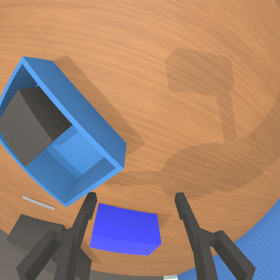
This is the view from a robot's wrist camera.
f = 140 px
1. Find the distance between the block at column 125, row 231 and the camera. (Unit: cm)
about 13.7 cm
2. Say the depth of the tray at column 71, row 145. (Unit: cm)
about 12.6 cm
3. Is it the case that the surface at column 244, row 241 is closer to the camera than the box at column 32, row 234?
no
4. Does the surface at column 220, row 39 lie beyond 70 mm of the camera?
yes
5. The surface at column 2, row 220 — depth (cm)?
about 21.2 cm
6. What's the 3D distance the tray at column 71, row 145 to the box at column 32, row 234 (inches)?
about 7.9 in
